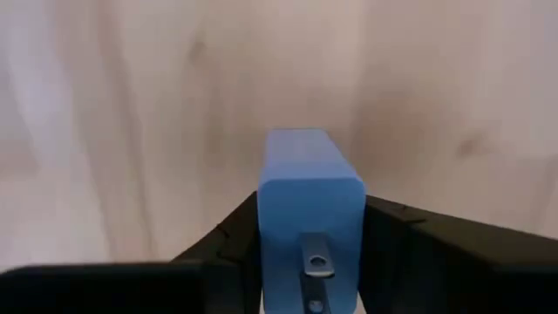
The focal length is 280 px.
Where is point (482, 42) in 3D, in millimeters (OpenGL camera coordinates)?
(81, 45, -111)

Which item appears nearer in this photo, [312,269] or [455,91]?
[312,269]

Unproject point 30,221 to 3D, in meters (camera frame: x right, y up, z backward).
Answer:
(-0.120, -0.031, -0.136)

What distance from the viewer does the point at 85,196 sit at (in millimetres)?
132

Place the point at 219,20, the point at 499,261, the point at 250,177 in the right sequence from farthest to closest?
the point at 250,177, the point at 219,20, the point at 499,261

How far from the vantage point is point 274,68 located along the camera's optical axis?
0.114 metres

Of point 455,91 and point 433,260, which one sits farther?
point 455,91

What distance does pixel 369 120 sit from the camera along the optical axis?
12.1 centimetres

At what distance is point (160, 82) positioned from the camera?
11.5 centimetres

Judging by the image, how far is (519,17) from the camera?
0.356ft

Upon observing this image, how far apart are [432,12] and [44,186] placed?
0.183 m

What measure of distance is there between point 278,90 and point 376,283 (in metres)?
0.078

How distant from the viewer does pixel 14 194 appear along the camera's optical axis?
131mm

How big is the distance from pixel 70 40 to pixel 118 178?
59mm

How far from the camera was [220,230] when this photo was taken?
0.071 meters

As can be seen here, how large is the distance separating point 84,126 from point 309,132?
0.096 m

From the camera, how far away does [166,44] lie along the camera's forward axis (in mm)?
110

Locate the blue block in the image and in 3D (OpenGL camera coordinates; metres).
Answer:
(310,205), at (0.008, -0.012, -0.073)
